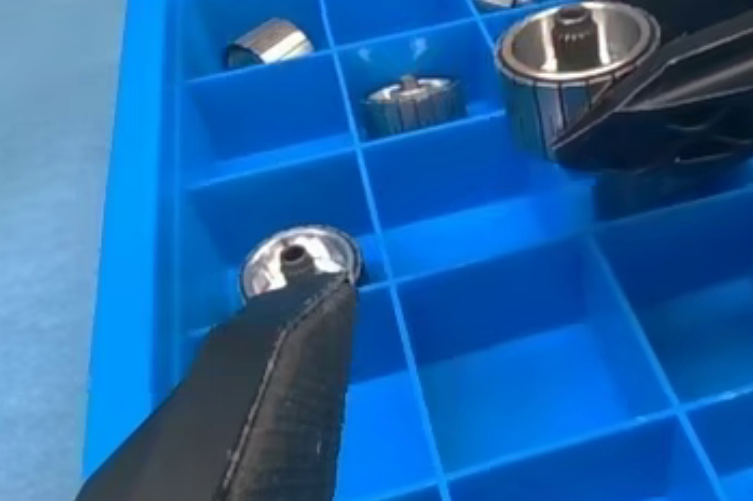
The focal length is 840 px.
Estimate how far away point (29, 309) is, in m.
0.264
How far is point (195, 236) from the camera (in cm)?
23.3
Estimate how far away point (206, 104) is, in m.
0.283
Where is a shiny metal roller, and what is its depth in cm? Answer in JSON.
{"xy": [559, 57], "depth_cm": 17.4}
